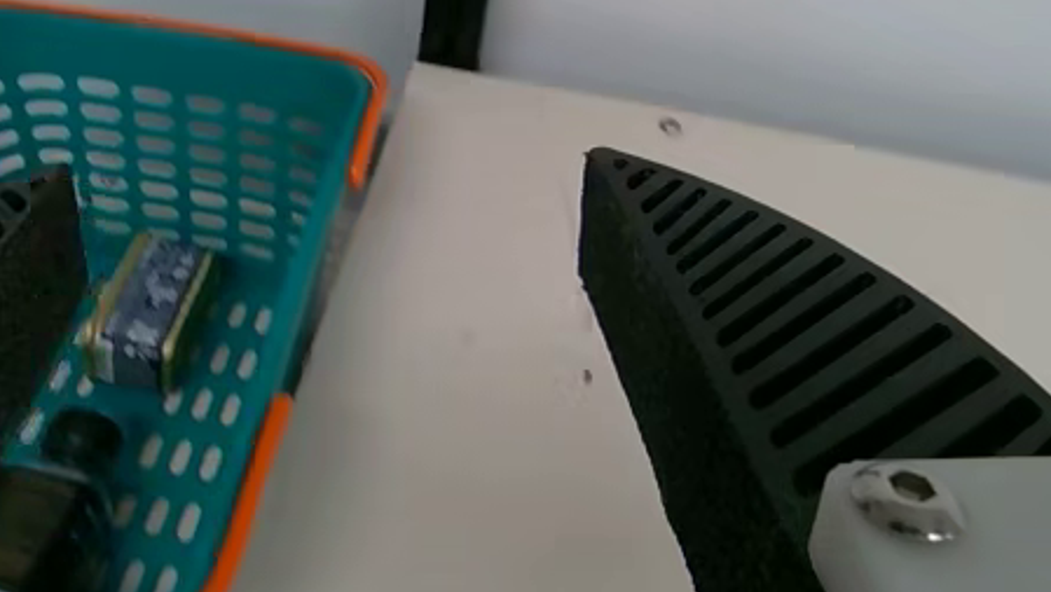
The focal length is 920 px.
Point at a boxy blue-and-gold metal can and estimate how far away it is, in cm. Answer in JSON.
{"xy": [153, 310], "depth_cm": 54.9}
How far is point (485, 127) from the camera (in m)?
0.569
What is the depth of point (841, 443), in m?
0.079
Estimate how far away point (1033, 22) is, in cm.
56.4
